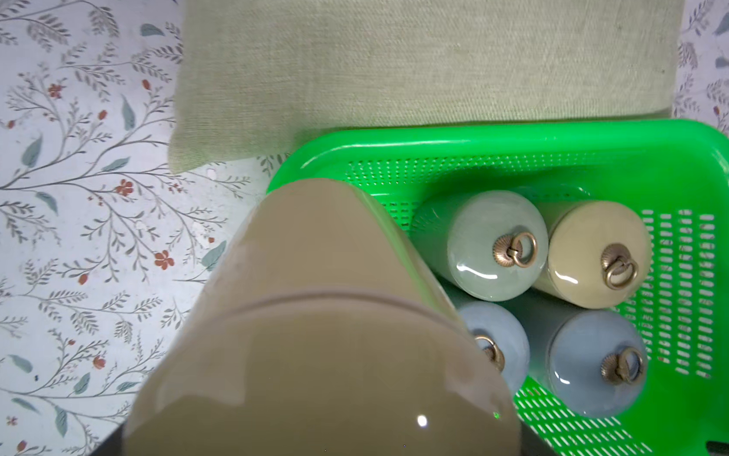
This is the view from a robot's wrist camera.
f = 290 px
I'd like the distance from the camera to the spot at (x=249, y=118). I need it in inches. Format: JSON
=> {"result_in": 7.5}
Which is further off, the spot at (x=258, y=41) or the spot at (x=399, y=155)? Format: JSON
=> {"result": "spot at (x=399, y=155)"}
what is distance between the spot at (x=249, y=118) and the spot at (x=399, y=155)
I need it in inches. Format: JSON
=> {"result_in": 4.3}
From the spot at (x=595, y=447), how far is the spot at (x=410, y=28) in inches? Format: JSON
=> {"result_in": 13.7}
